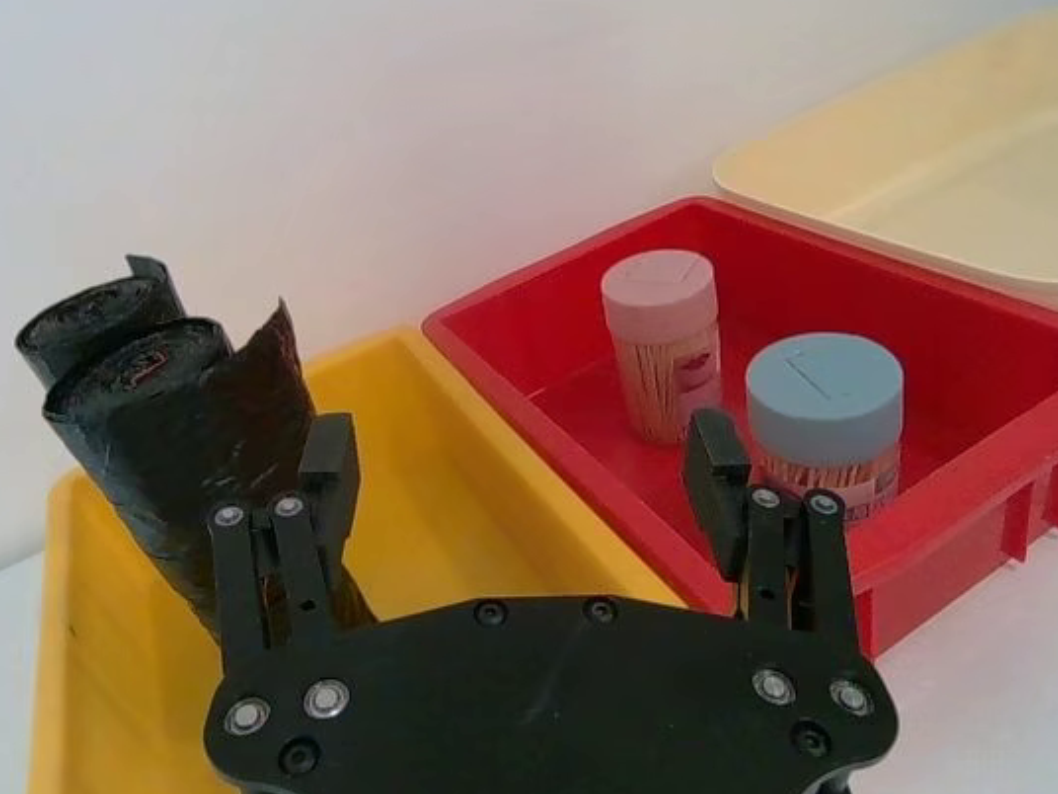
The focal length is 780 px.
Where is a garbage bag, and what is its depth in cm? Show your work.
Location: (170, 423)
Edge pixels: (104, 493), (297, 351)
Apparent span = √((297 − 104)² + (493 − 351)²) = 240 px
Actual span ≈ 6.1 cm
Depth = focal length × actual span / apparent span = 780 × 6.1 / 240 = 19.8 cm
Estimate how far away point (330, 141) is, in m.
0.420
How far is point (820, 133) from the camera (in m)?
0.494
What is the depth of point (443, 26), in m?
0.422
